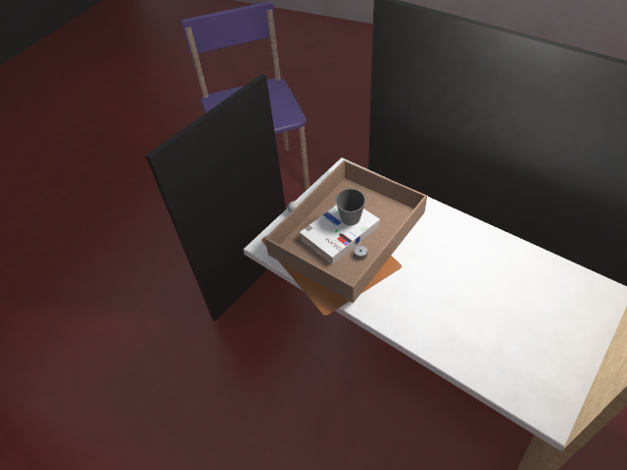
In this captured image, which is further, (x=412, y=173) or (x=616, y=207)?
(x=412, y=173)

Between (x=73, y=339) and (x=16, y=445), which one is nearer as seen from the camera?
(x=16, y=445)

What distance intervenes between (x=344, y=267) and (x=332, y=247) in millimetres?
68

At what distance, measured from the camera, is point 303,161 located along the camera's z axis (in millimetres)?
2494

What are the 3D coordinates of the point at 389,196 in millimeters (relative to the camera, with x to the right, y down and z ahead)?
(241, -123, 1581)

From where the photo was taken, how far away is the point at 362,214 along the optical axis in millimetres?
1501

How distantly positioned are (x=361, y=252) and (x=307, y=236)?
16.4cm

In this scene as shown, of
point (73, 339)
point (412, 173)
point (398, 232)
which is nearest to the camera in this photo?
point (398, 232)

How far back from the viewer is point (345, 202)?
147.7 cm

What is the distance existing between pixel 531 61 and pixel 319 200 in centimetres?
70.5

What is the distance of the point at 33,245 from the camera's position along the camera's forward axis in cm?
253.2

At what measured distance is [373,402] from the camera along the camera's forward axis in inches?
74.66

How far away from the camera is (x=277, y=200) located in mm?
2143

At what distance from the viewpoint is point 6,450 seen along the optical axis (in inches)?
73.26

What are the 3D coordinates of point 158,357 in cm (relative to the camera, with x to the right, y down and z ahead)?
(-64.7, 51.3, 207.5)

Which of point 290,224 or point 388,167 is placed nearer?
point 290,224

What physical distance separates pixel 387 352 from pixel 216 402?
70.9 centimetres

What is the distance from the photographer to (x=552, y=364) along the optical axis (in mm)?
1195

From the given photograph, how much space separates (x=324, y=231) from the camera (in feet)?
4.812

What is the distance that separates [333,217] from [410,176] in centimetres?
49.9

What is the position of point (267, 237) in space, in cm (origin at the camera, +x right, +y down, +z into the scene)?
(-12.9, 0.7, 141.3)

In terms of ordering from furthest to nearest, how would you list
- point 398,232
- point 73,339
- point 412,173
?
point 73,339 > point 412,173 > point 398,232

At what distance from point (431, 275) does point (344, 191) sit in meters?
0.344
